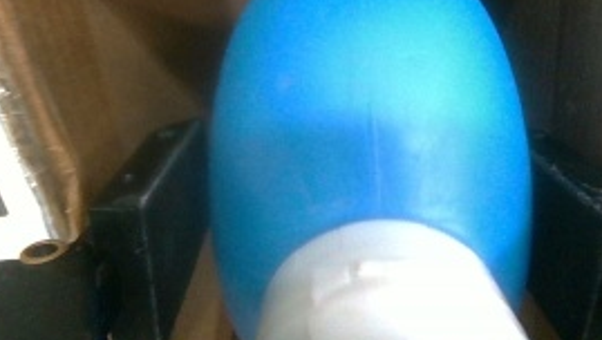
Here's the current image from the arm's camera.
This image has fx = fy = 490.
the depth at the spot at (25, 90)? about 7.4 cm
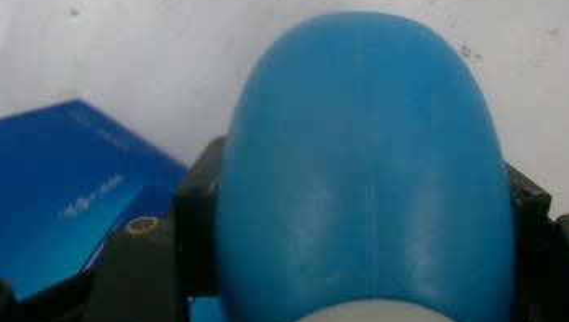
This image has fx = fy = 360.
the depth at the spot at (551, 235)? about 7.3 cm
